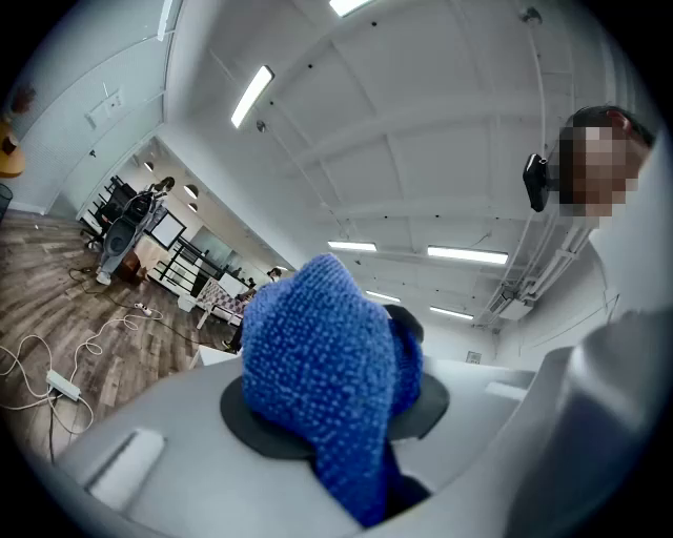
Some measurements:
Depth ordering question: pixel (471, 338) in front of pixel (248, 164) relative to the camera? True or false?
false
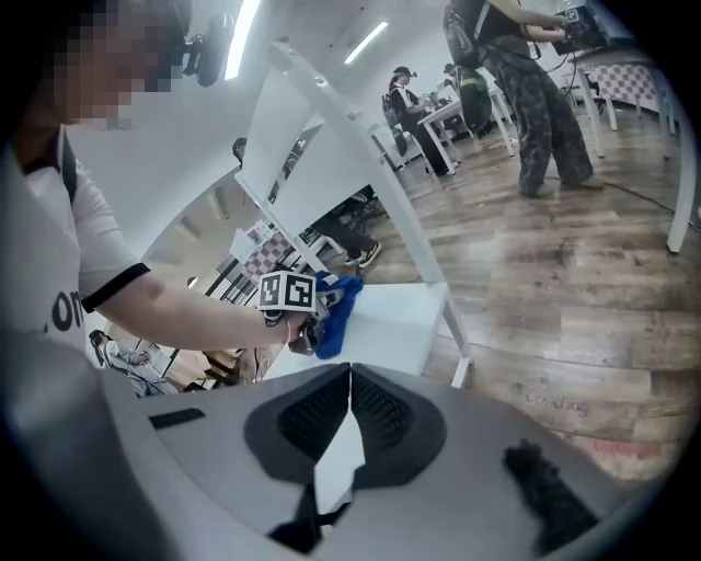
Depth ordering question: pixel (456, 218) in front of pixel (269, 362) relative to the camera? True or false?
true
